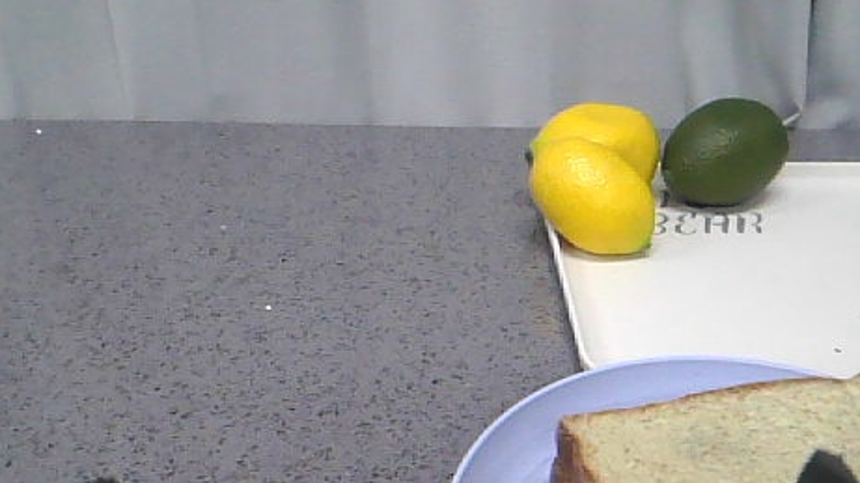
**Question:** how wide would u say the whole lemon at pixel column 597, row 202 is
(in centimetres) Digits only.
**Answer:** 5.3

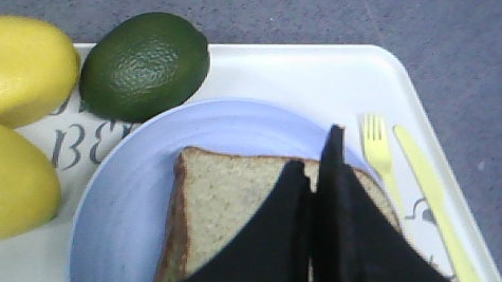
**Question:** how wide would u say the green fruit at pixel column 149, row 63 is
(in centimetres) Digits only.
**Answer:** 8.4

